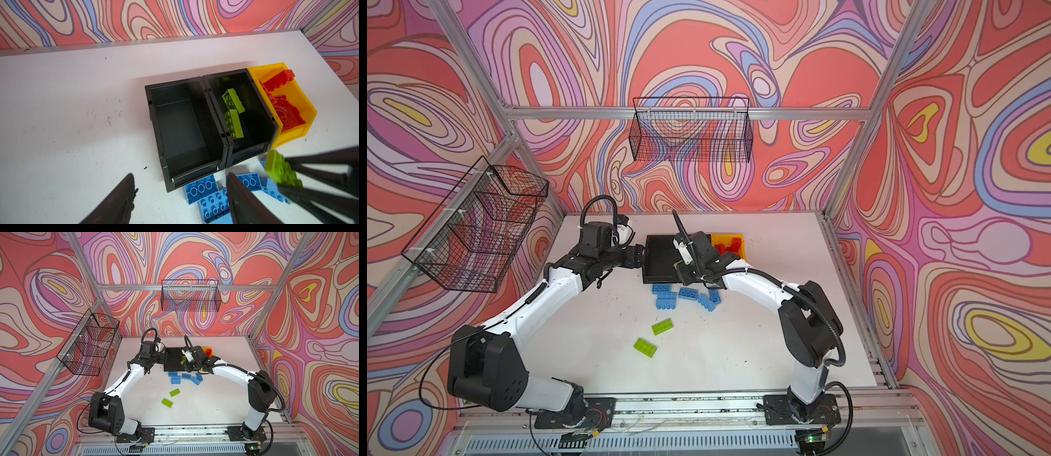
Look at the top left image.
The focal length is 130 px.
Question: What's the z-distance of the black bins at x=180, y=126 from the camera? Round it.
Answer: Approx. 30 cm.

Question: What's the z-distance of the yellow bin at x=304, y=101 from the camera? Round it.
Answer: Approx. 30 cm.

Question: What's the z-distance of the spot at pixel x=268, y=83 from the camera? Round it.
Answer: Approx. 34 cm.

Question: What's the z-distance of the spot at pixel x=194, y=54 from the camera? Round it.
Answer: Approx. 40 cm.

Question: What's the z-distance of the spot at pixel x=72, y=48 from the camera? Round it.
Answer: Approx. 35 cm.

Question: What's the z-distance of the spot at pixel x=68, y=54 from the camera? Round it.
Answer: Approx. 32 cm.

